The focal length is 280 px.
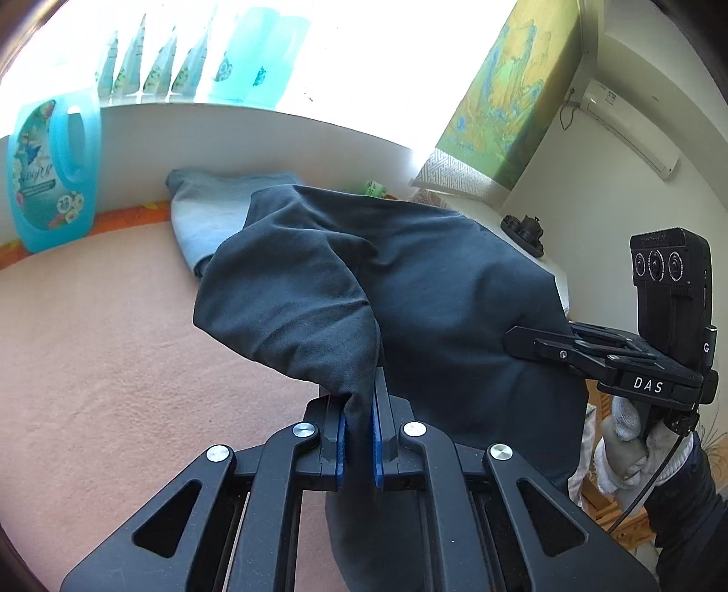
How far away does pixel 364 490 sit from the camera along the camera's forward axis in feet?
0.300

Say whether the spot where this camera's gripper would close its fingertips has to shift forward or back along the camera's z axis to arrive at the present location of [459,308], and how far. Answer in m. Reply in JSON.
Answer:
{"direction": "forward", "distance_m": 0.027}

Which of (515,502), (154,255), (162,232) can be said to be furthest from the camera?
(162,232)

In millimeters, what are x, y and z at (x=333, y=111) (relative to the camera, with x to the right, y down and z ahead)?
(-63, -472, 575)

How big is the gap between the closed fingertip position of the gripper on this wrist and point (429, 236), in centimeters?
11.0

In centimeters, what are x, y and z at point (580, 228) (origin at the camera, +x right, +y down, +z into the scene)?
(160.6, -53.4, 151.1)

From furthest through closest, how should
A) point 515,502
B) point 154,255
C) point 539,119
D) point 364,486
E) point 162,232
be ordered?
point 539,119
point 162,232
point 154,255
point 364,486
point 515,502

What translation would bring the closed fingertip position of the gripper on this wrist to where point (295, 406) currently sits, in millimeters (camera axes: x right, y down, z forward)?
(-59, 61, 111)

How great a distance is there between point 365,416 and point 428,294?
93 millimetres

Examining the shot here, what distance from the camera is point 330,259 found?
0.393ft

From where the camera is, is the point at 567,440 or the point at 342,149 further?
the point at 342,149

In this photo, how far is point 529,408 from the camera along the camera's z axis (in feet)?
0.474

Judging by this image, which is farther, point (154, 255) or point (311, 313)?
point (154, 255)

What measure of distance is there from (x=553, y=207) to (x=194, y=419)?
2.267 m

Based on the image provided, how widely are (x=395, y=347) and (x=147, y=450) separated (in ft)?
0.673

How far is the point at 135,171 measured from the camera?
1.019ft

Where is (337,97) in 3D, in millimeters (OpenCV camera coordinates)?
(-52, -498, 549)

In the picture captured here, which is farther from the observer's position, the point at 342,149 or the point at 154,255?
the point at 342,149

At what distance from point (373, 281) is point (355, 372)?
0.246 ft

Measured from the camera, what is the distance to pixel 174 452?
15.9 cm

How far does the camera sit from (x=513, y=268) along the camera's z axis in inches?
6.37

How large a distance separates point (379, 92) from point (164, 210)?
605mm

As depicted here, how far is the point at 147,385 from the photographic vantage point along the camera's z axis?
18.5cm

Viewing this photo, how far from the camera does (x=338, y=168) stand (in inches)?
25.43

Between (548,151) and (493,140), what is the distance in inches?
38.07

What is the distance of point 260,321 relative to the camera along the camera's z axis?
0.102 metres

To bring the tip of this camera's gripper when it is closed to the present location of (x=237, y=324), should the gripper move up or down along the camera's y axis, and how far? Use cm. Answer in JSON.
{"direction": "up", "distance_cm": 2.6}
